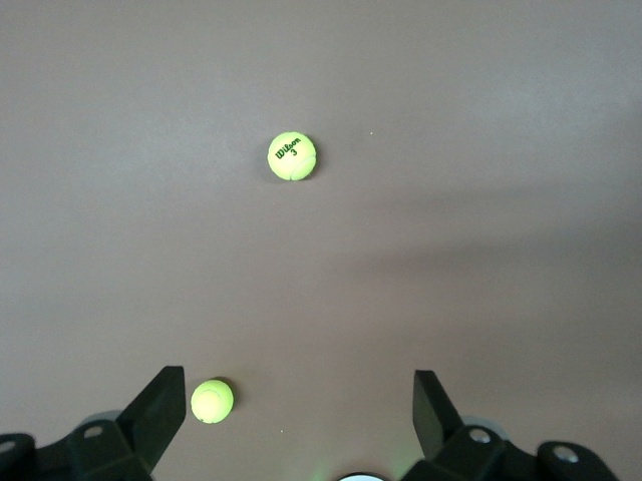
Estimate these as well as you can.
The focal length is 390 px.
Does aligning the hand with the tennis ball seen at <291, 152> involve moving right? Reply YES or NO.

NO

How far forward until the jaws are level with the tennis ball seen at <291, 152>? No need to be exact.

Roughly 38 cm

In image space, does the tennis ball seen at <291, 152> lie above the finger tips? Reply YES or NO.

YES

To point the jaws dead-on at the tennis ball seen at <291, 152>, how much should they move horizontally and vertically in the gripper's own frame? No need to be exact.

Left by 4 cm, then up by 16 cm

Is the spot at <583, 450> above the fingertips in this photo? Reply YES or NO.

NO

